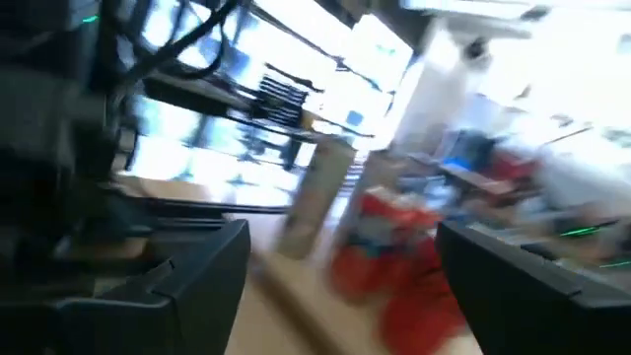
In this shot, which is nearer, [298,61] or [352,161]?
[352,161]

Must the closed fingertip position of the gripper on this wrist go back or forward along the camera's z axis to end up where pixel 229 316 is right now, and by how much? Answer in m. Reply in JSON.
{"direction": "back", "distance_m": 0.023}

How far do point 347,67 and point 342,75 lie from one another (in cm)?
11.8

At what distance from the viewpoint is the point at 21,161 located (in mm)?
119

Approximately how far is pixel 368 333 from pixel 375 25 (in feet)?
14.199

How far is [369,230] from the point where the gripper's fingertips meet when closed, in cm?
23.7

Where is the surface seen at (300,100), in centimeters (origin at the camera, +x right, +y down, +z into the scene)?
(-15.7, -58.3, 237.6)

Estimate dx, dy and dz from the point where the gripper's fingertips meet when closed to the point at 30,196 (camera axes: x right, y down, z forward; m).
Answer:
(-0.129, -0.011, 0.020)

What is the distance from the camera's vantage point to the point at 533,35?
12.028 feet

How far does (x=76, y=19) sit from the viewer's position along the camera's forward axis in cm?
15.2

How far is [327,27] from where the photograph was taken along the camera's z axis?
3.785 m

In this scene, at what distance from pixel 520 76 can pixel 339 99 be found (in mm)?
2161

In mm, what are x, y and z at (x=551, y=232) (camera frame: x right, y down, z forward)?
(2348, 548, 3228)

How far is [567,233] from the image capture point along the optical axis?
10.425ft

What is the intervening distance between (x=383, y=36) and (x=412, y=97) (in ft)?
3.021

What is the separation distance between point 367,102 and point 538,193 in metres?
2.312

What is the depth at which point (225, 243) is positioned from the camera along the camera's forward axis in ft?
0.270

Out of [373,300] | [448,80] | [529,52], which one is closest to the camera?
[373,300]

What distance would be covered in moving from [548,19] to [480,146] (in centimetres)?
155.7

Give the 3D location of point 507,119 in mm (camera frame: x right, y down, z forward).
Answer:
(2243, -709, 3832)

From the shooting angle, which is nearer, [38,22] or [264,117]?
[38,22]

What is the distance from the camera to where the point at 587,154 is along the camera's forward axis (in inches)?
128.65

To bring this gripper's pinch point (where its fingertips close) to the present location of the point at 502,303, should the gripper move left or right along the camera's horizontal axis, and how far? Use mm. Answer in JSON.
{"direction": "right", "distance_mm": 32}

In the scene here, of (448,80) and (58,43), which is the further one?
(448,80)

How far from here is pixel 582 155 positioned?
10.805 ft

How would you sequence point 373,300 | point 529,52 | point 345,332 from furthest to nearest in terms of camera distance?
point 529,52, point 373,300, point 345,332

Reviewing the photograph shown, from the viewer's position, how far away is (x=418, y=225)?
34.6cm
